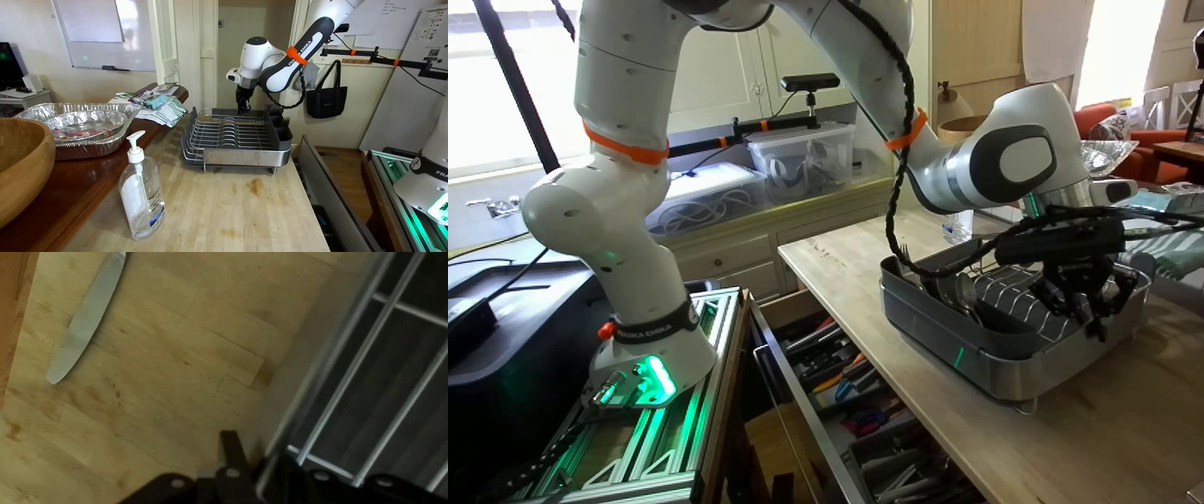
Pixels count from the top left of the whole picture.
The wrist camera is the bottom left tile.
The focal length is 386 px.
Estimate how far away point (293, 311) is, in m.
0.25
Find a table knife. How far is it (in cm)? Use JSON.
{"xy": [90, 320], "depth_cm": 30.9}
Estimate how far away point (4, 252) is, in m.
1.40
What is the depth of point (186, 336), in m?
0.29
